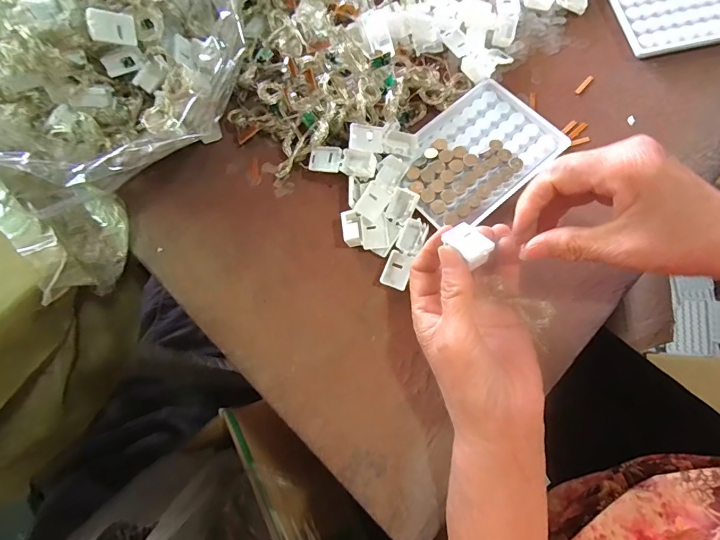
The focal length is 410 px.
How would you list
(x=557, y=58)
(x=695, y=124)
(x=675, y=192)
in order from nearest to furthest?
(x=675, y=192)
(x=695, y=124)
(x=557, y=58)

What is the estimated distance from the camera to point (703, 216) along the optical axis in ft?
0.636

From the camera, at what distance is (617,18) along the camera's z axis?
35.3 centimetres

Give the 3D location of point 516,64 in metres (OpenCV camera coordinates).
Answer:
(0.140, -0.183, 0.358)

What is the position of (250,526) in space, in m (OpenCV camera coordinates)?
(-0.139, 0.331, 0.549)

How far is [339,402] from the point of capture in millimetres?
293

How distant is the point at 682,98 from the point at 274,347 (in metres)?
0.384

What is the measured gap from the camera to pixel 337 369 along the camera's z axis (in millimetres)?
301

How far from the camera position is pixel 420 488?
0.870 feet

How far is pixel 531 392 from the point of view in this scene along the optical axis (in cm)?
23.8

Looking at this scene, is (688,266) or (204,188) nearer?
(688,266)

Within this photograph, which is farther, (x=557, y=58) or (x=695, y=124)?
(x=557, y=58)

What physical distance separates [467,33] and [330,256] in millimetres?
233

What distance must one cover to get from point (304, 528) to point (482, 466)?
0.365 meters

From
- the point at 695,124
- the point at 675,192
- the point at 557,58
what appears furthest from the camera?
the point at 557,58

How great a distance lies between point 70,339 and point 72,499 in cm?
43.1

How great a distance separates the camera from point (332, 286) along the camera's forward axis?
32.3 cm

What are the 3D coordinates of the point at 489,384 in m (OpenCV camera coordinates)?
(0.073, 0.064, 0.227)

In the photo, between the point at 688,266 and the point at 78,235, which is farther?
the point at 78,235

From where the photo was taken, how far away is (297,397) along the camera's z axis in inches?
11.75

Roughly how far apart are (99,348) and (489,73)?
0.449 m

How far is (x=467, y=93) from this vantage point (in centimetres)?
35.0

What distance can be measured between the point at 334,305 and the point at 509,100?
0.226 m
